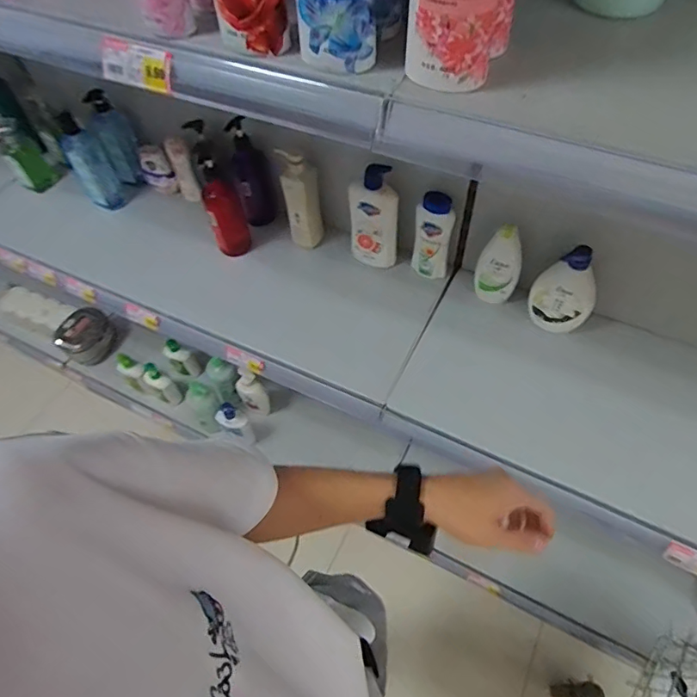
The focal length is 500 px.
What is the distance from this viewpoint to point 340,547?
61.69 inches

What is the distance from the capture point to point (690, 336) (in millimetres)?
884

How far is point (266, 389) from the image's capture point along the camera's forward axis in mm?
1554

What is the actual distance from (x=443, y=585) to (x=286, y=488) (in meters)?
1.25

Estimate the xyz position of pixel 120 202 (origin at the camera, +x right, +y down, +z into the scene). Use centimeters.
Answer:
(-63.3, -40.5, 139.9)

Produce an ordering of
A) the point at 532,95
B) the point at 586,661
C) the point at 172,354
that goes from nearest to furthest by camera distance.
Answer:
the point at 532,95
the point at 586,661
the point at 172,354

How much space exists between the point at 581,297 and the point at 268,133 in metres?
0.70

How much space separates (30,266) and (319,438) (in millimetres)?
946

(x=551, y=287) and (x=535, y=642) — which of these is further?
(x=535, y=642)

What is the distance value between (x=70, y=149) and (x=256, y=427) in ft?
2.98

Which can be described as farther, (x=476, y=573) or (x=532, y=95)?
(x=476, y=573)

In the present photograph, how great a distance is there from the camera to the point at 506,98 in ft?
1.49

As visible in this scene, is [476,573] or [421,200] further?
[476,573]

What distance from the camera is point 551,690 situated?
1.30 m

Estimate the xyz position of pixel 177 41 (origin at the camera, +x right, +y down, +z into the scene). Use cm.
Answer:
(-17.4, -31.2, 51.1)

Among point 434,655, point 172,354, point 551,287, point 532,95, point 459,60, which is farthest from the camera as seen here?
point 172,354

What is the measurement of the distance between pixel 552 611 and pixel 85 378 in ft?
5.65

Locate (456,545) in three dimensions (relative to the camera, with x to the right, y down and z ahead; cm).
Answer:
(28.6, 52.0, 133.1)

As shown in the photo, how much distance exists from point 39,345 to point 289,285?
1.19 m

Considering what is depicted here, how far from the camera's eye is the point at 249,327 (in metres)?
1.34

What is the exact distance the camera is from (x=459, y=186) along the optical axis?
3.053ft

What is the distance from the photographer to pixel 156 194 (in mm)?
1408

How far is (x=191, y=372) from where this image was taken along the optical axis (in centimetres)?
171.9
